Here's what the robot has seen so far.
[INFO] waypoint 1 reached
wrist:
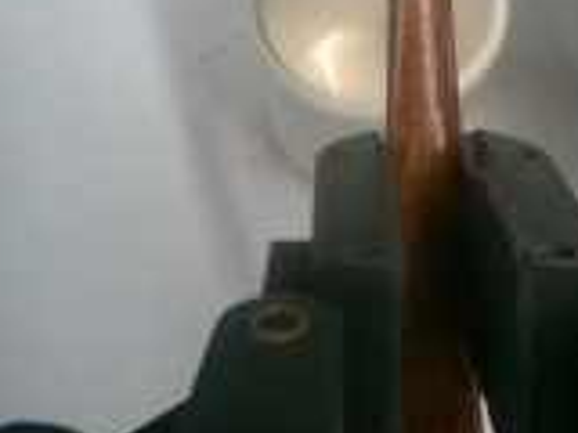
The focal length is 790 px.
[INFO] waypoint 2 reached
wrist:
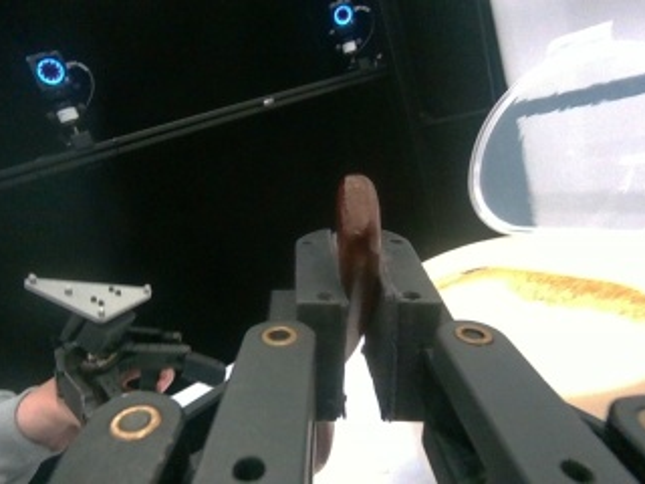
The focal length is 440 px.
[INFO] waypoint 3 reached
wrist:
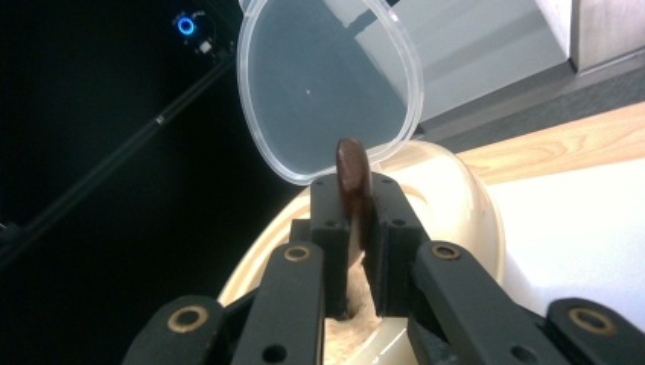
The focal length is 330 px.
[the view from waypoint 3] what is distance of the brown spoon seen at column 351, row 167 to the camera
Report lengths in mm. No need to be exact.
The camera sees the brown spoon seen at column 351, row 167 at a depth of 88 millimetres.

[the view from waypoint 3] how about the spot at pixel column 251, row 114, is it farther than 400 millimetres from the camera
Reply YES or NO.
NO

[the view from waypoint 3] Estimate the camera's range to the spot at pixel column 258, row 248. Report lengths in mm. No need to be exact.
Seen from the camera, the spot at pixel column 258, row 248 lies at a depth of 267 millimetres.

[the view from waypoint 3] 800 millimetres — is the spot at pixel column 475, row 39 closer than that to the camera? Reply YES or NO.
NO

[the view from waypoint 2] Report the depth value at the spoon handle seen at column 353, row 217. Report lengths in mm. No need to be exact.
In camera coordinates, the spoon handle seen at column 353, row 217 has a depth of 86 millimetres.

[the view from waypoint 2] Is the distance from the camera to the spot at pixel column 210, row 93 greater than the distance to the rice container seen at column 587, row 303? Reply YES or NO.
YES

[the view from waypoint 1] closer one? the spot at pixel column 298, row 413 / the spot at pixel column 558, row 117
Of the two, the spot at pixel column 298, row 413 and the spot at pixel column 558, row 117, the one nearest the camera is the spot at pixel column 298, row 413.

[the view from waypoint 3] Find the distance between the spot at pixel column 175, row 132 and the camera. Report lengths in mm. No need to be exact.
The estimated depth of the spot at pixel column 175, row 132 from the camera is 1185 millimetres.

